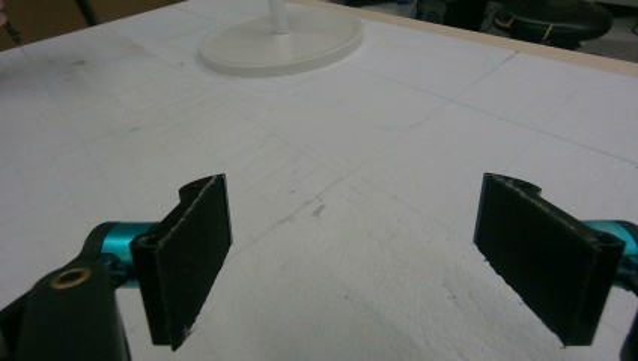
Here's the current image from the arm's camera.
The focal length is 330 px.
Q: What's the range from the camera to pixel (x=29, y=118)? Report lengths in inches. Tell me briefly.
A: In camera coordinates, pixel (x=29, y=118) has a depth of 13.0 in.
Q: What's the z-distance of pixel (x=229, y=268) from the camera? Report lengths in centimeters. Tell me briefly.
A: Seen from the camera, pixel (x=229, y=268) lies at a depth of 17.3 cm.
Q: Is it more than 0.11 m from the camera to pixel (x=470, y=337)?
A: Yes.
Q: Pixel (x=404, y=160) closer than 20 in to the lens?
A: Yes.
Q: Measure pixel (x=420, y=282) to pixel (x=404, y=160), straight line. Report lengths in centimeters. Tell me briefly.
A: Between pixel (x=420, y=282) and pixel (x=404, y=160), the distance is 9.3 cm.
